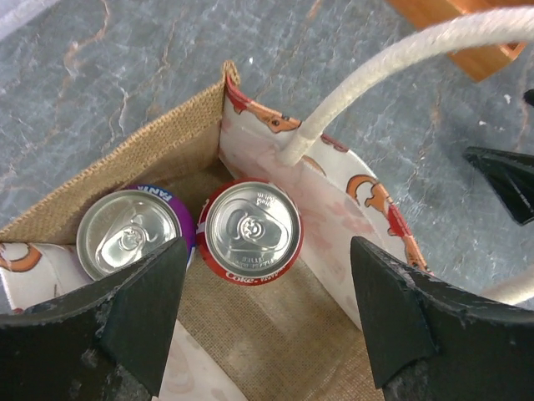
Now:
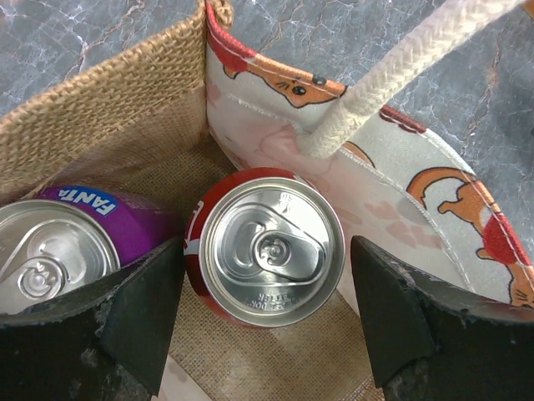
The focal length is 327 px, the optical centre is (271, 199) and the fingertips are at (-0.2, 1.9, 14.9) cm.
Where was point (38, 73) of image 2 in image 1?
[91, 115]
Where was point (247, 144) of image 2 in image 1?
[247, 159]
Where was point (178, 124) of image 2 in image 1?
[203, 145]
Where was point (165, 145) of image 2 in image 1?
[191, 163]
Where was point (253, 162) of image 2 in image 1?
[250, 173]
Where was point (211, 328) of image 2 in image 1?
[218, 310]
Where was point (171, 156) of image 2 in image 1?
[192, 172]
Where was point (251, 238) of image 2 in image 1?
[238, 221]
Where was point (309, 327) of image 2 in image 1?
[296, 310]
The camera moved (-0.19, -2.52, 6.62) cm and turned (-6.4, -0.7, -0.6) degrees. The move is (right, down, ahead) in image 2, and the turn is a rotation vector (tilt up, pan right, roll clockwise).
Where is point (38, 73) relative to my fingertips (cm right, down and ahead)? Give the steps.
In image 1: (91, 115)
Lens distortion: small
Without the rotation = (91, 115) rotated by (6.4, 0.7, 0.6) degrees = (91, 74)
Parallax in x = 91 - 38 = 53 px
Pixels from centre = 91 - 271 = -180 px
Depth = (focal length * move right - pixels from centre * move ahead) / parallax = (327 * (-0.19) - (-180) * 6.62) / 53 = (-62.13 - (-1191.6)) / 53 = 1129.47 / 53 = 21.3 cm
Right of the camera ~ -15.4 cm
Down from the camera ~ -8.4 cm
From the fingertips = (right, down, depth) - fingertips = (-15.4, -8.4, 21.3) - (-0.2, 1.9, 14.9) = (-15.2, -10.3, 6.4) cm
Would closing now pinch that exact spot? no
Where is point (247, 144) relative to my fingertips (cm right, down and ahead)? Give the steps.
In image 1: (247, 159)
Lens distortion: small
Without the rotation = (247, 159) rotated by (6.4, 0.7, 0.6) degrees = (251, 121)
Parallax in y = 121 - 144 = -23 px
Pixels from centre = 121 - 199 = -78 px
Depth = (focal length * move down - pixels from centre * move ahead) / parallax = (327 * (-2.52) - (-78) * 6.62) / (-23) = (-824.04 - (-516.36)) / (-23) = -307.68 / (-23) = 13.4 cm
Right of the camera = (x - centre x) * depth / focal length = (247 - 271) * 13.4 / 327 = -1.0 cm
Down from the camera = (y - centre y) * depth / focal length = (144 - 199) * 13.4 / 327 = -2.3 cm
From the fingertips = (right, down, depth) - fingertips = (-1.0, -2.3, 13.4) - (-0.2, 1.9, 14.9) = (-0.8, -4.2, -1.5) cm
Would closing now pinch that exact spot? no
